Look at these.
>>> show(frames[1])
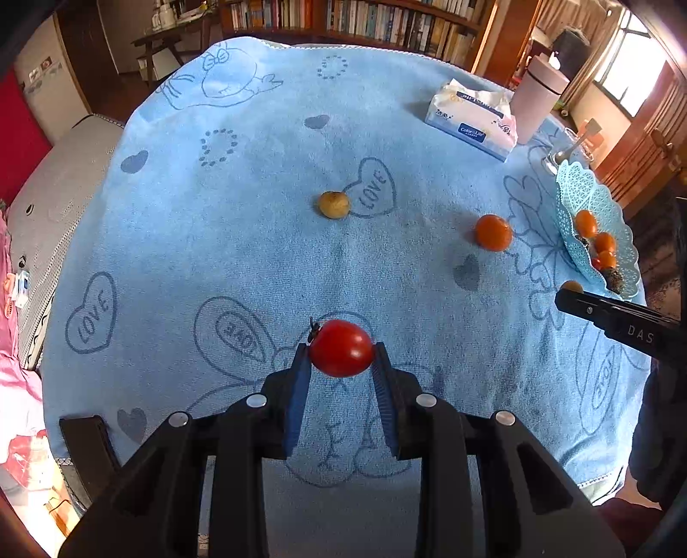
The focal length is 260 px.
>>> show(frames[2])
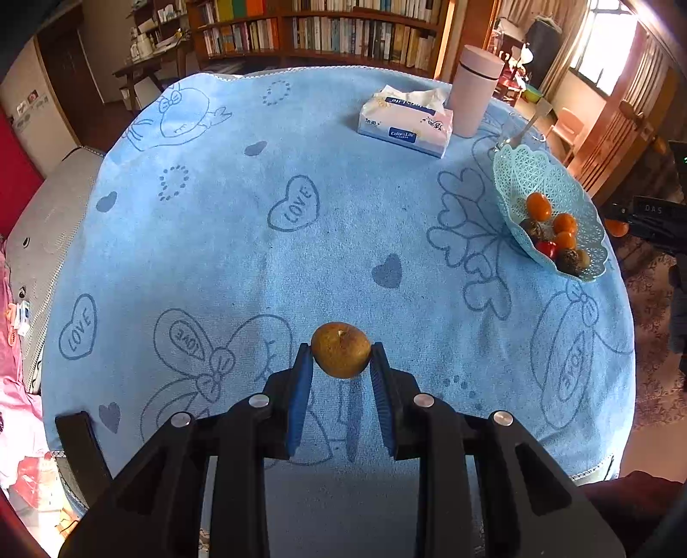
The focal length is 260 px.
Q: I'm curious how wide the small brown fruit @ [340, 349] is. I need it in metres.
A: 0.027m
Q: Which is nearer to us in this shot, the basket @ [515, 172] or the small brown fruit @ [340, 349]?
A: the small brown fruit
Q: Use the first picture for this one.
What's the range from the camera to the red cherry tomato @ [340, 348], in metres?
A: 0.109m
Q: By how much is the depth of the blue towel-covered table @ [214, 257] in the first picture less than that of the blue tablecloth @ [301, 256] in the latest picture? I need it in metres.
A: 0.043m
